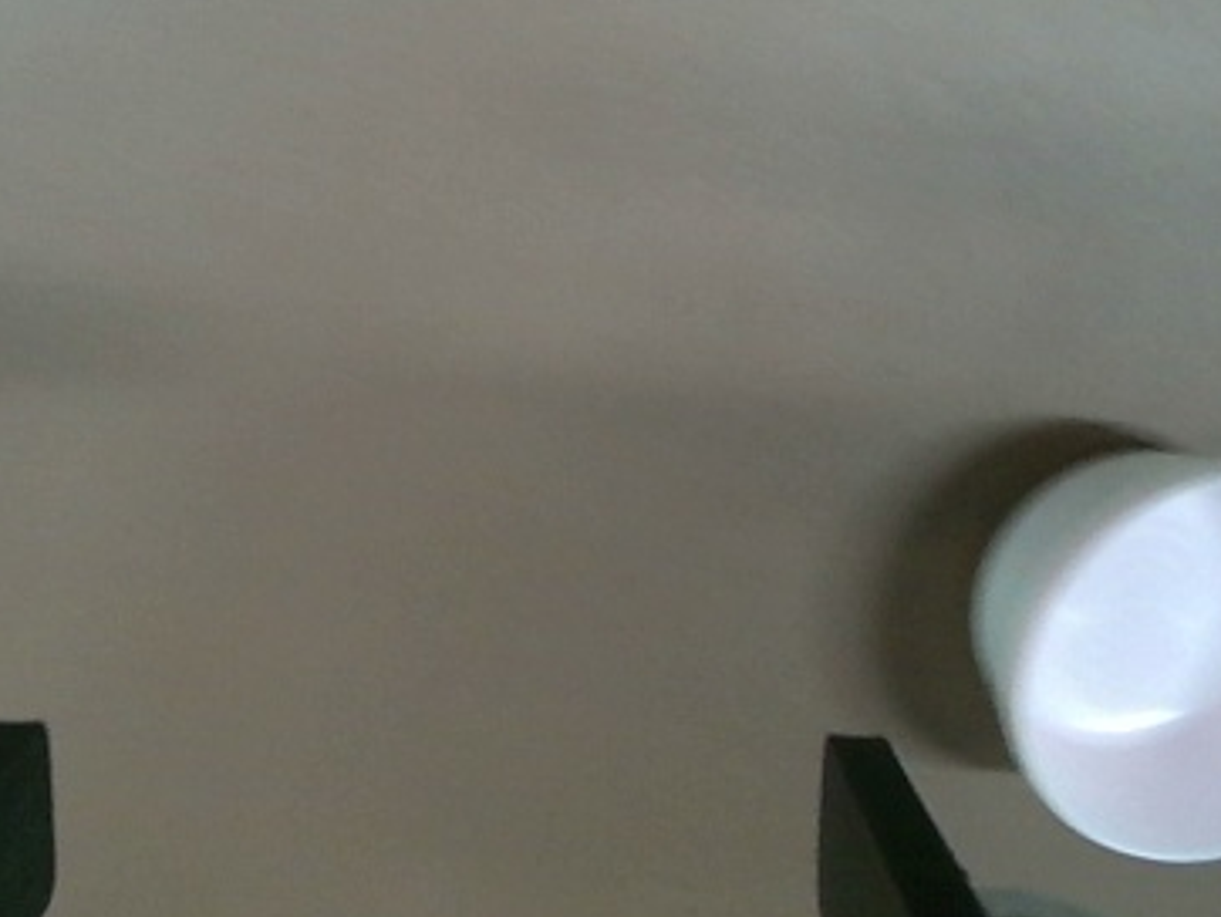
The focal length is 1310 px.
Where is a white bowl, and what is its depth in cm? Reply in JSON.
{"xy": [1195, 622], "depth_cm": 39.4}
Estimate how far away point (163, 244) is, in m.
0.351
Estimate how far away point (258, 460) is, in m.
0.366
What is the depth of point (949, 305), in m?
0.376
